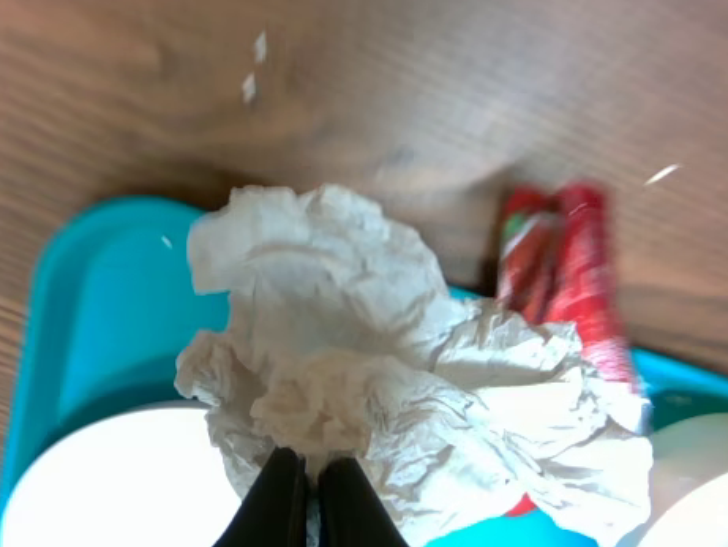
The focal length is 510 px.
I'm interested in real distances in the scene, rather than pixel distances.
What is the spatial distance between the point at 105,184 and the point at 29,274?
0.054 metres

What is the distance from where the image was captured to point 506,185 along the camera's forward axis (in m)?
0.209

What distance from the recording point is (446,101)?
19.8 cm

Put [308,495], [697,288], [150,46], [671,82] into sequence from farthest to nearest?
[697,288] → [671,82] → [150,46] → [308,495]

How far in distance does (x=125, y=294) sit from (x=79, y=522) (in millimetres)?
120

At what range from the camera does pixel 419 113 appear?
198 millimetres

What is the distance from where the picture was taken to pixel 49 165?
0.192 meters

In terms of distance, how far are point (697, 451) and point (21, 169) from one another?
296 mm

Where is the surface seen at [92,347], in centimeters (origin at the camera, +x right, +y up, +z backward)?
(-11.8, -3.2, -21.1)

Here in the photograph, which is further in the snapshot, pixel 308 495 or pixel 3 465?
pixel 3 465

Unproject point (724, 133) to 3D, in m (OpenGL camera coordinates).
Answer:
(0.138, 0.054, -0.211)

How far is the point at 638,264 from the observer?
0.224m

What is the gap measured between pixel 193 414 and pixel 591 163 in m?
0.193

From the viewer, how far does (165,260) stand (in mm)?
203

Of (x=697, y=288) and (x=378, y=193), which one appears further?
(x=697, y=288)

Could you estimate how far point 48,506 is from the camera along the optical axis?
22.3 centimetres

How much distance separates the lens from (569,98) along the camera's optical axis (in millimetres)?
202

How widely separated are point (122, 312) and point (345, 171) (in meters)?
0.110

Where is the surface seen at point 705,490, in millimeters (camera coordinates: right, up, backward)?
(128, -82, -204)

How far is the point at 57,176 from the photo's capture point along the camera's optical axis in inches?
7.62

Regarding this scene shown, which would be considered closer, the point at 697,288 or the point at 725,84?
the point at 725,84

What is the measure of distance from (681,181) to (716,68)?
0.136ft

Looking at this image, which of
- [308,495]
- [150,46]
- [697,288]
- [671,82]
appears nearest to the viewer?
[308,495]
